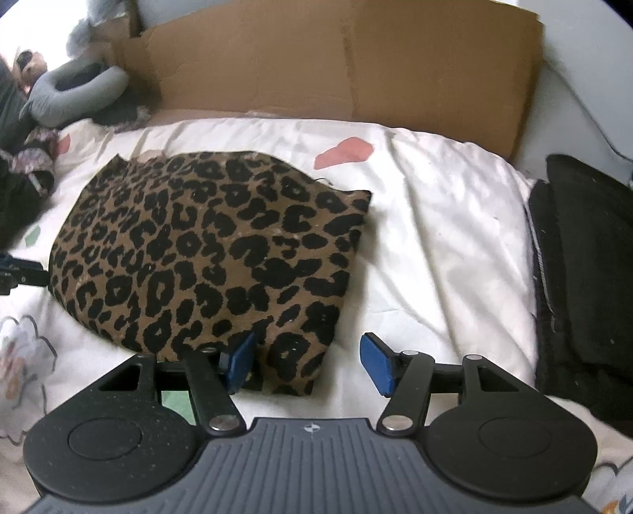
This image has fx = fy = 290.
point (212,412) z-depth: 59 mm
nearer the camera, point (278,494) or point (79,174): point (278,494)
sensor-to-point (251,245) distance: 199 mm
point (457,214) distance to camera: 233 mm
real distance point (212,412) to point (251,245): 149 mm
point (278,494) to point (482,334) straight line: 170 mm
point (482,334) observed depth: 163 mm
